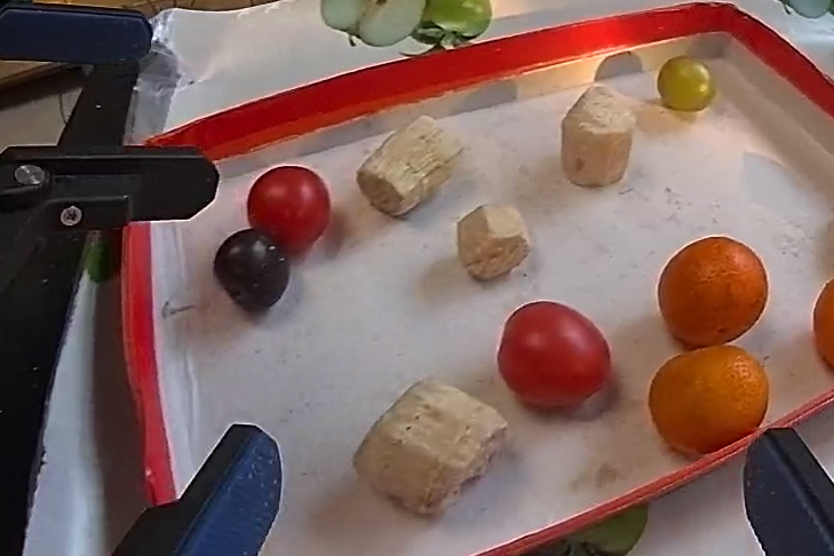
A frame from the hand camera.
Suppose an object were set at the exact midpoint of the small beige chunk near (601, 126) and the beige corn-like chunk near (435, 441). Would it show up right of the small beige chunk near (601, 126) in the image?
no
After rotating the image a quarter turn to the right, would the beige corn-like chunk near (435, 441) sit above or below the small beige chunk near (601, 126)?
above
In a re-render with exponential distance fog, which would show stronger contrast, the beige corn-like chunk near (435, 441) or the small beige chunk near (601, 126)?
the beige corn-like chunk
